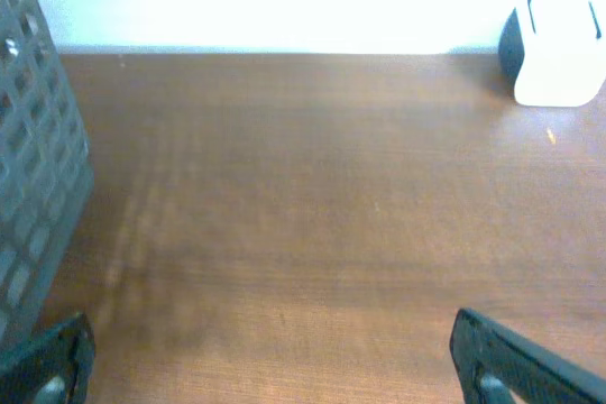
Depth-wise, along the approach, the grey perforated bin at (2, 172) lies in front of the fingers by 5.7 inches.
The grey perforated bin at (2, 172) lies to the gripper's left.
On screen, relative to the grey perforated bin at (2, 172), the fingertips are lower.
